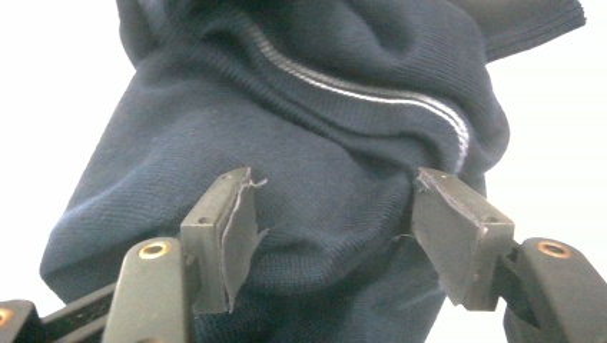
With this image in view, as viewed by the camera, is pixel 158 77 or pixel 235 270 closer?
pixel 235 270

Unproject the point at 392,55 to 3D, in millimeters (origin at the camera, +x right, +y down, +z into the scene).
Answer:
(30, -38, 102)

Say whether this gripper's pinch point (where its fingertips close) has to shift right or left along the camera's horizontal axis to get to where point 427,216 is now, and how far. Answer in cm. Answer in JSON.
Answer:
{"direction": "right", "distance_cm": 2.6}

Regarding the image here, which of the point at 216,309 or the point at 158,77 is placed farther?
the point at 158,77

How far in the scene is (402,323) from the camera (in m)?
0.108

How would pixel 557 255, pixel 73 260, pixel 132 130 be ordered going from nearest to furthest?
pixel 557 255
pixel 73 260
pixel 132 130

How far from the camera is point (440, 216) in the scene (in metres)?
0.084

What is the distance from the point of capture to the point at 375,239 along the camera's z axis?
3.92 inches

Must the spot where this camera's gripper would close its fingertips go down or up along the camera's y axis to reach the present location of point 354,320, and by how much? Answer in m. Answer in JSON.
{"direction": "down", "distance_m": 0.042}

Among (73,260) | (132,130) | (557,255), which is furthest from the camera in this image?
(132,130)

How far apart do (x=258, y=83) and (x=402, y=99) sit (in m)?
0.051

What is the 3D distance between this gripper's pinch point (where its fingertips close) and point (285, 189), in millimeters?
21

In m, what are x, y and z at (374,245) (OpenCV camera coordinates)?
(0.023, 0.024, 0.100)

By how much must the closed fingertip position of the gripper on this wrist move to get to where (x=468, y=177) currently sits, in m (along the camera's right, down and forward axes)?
(0.052, -0.004, 0.004)

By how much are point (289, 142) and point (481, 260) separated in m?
0.067

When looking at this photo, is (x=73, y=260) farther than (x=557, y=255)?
Yes

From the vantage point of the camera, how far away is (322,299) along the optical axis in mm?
100

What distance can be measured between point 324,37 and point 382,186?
54 millimetres

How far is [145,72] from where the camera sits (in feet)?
0.392

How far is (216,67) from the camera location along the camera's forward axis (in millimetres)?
113

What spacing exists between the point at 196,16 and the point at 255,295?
0.332 feet

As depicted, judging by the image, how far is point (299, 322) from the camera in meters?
0.101

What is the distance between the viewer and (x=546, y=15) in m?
0.148

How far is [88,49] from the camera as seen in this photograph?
22.5cm

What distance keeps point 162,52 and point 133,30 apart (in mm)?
18

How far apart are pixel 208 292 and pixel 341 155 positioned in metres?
0.063

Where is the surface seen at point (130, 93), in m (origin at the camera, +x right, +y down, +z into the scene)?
(-0.065, -0.029, 0.117)
